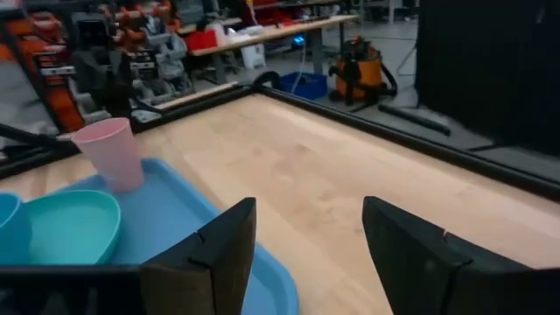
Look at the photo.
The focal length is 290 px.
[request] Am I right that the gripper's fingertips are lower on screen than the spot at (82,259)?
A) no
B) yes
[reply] A
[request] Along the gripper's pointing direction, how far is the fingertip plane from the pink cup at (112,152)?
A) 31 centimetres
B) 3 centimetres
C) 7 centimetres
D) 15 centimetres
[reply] A
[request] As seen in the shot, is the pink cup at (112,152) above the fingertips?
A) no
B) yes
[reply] B
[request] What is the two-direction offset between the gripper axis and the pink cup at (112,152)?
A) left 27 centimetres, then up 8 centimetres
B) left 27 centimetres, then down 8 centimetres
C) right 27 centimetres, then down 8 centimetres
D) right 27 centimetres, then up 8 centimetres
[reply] B
